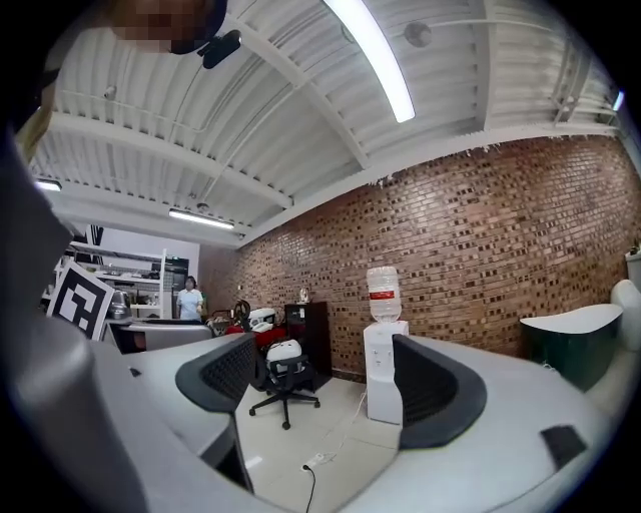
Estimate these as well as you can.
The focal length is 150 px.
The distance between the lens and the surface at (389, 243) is 1.58 m.
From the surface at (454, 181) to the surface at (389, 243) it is 1.01 m.
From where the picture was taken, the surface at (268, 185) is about 2.27 m away.
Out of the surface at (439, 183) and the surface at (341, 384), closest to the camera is the surface at (439, 183).
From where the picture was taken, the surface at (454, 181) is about 1.20 m away.
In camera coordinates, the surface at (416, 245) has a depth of 1.41 m.
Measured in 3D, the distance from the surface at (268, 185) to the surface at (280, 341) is 2.27 m.
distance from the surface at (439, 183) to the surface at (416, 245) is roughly 0.75 m
